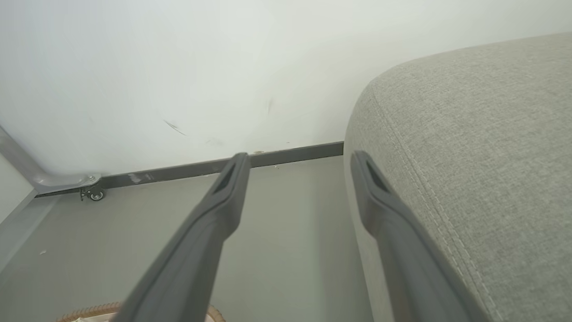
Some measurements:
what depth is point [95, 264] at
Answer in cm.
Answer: Measured from the camera, point [95, 264] is 62.1 cm away.
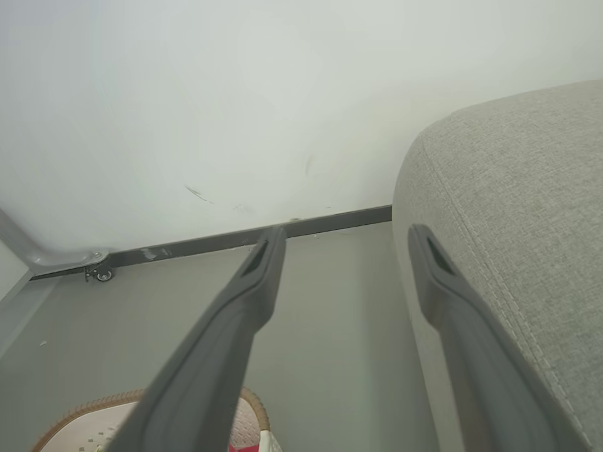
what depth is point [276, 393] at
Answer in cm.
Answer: Measured from the camera, point [276, 393] is 51.7 cm away.
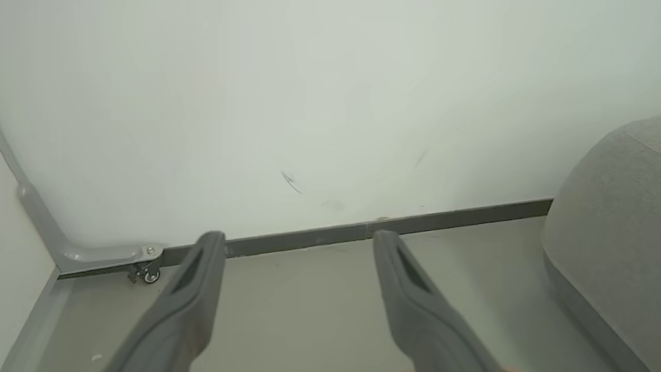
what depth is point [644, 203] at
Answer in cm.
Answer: Measured from the camera, point [644, 203] is 48.1 cm away.
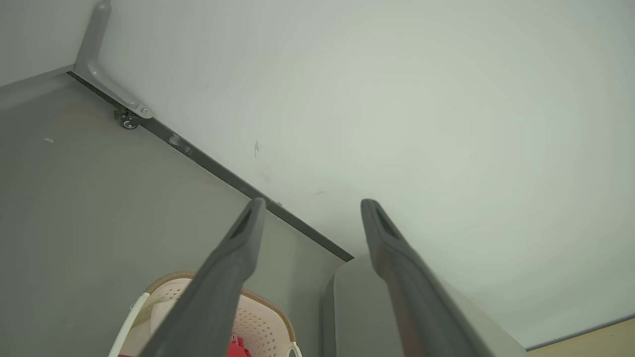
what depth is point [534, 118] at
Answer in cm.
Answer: Measured from the camera, point [534, 118] is 69.0 cm away.
